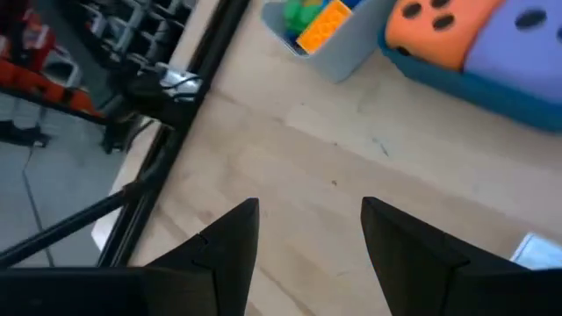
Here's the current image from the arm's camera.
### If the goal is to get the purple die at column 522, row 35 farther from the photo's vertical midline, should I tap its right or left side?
Left

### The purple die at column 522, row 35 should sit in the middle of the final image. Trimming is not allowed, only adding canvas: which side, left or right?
Right

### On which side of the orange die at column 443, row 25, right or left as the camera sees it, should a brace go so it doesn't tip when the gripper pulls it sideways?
Left

